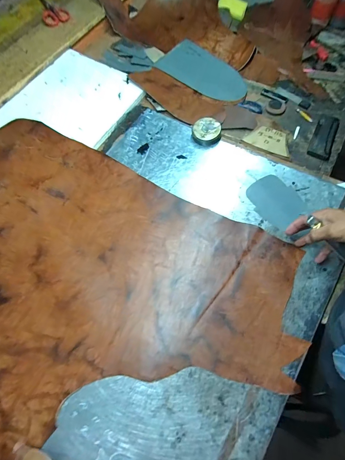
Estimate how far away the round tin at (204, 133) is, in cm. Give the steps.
Endpoints: (191, 132), (221, 132)
Actual span ≈ 8.0 cm
Span in pixels = 221 - 191 = 30 px
Focal length ≈ 250 px
Depth = focal length * actual span / span in pixels = 250 * 8.0 / 30 = 66.7 cm
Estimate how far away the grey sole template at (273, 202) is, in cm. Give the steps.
Endpoints: (258, 179), (292, 223)
Actual span ≈ 12.9 cm
Span in pixels = sqrt((292 - 258)^2 + (223 - 179)^2) = 56 px
Depth = focal length * actual span / span in pixels = 250 * 12.9 / 56 = 57.6 cm
